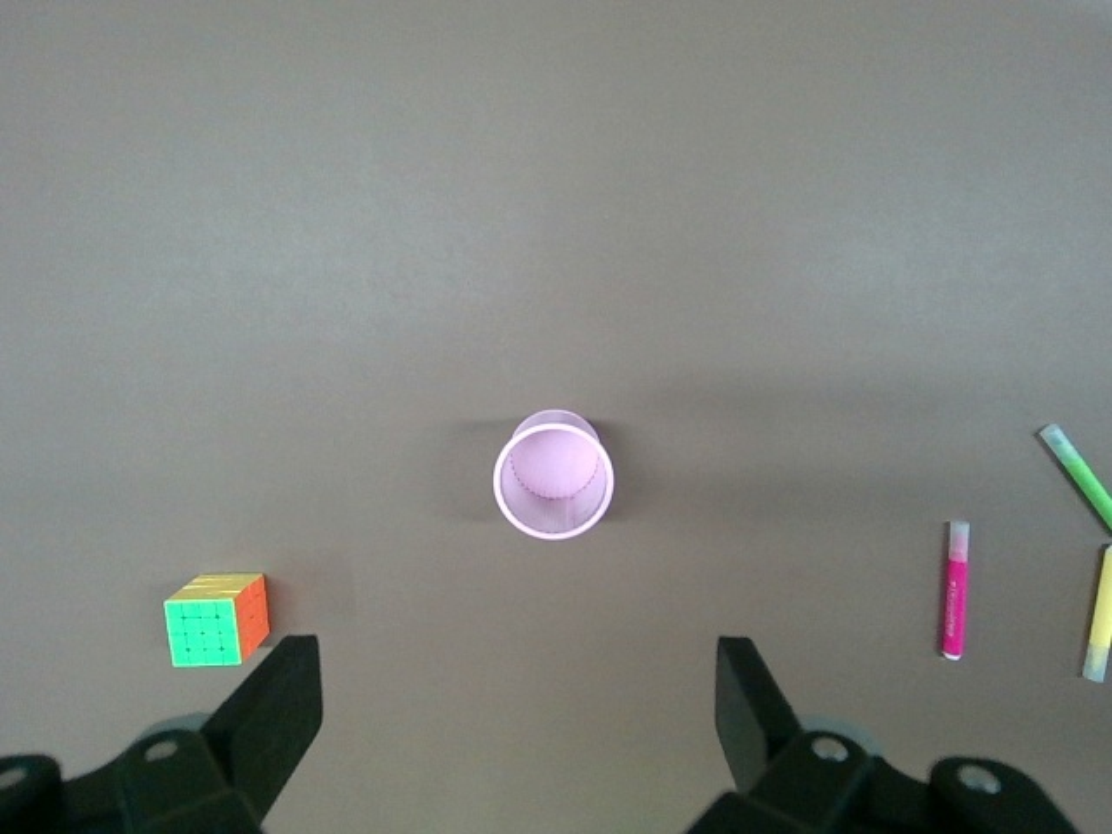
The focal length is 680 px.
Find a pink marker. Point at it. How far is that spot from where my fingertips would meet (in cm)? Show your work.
Where the fingertips would meet: pixel (518, 678), depth ~ 16.4 cm
Pink marker: pixel (951, 589), depth ~ 61.9 cm
Ahead = object depth - fingertip depth = 61.9 - 16.4 = 45.5 cm
Right of the fingertips ~ 37.2 cm
Down from the fingertips ~ 9.1 cm
Straight-line distance = sqrt(ahead**2 + right**2 + down**2) = sqrt(45.5**2 + 37.2**2 + 9.1**2) = 59.5 cm
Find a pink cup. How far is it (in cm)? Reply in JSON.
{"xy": [553, 475], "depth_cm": 59.3}
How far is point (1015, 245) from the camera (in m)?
0.573
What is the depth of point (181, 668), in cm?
63.3
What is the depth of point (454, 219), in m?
0.568
